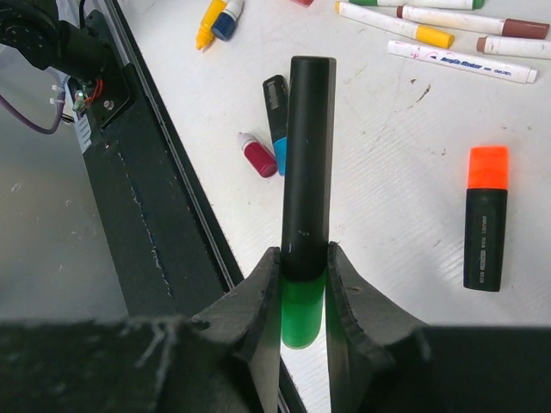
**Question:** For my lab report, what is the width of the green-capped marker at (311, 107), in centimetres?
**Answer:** 1.4

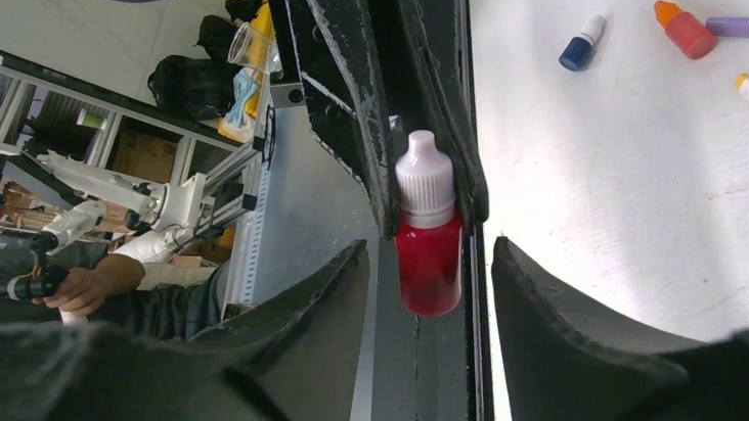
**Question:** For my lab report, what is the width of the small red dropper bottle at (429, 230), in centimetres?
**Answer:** 1.7

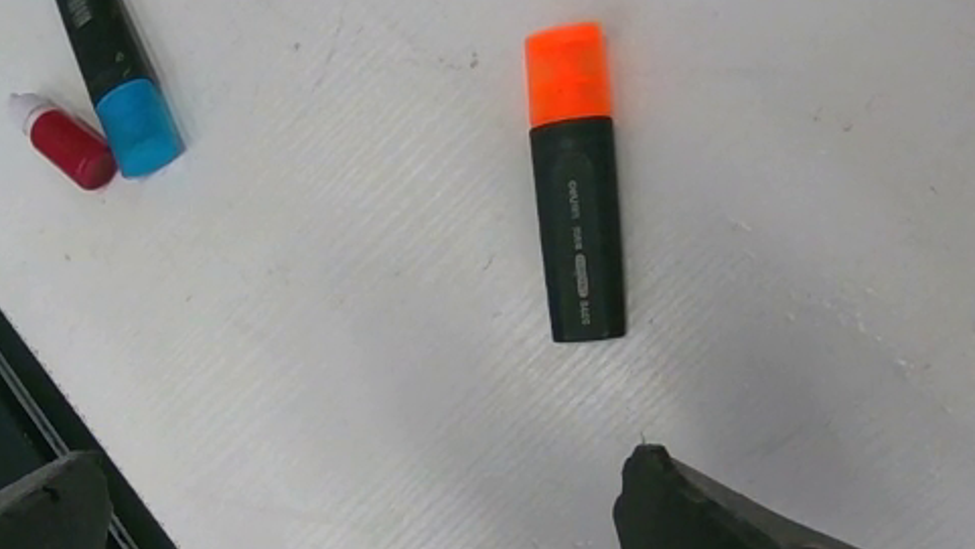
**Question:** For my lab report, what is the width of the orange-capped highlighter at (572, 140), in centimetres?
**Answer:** 2.6

